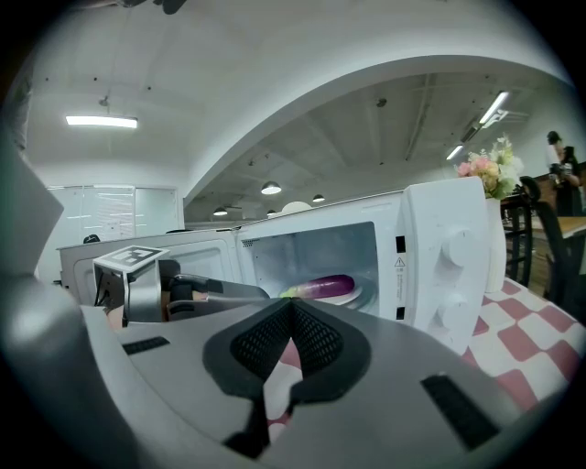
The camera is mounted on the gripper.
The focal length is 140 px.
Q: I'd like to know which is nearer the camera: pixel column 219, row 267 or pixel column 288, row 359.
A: pixel column 288, row 359
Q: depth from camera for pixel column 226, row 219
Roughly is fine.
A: 18 ft
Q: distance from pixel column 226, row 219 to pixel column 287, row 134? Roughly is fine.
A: 14 ft
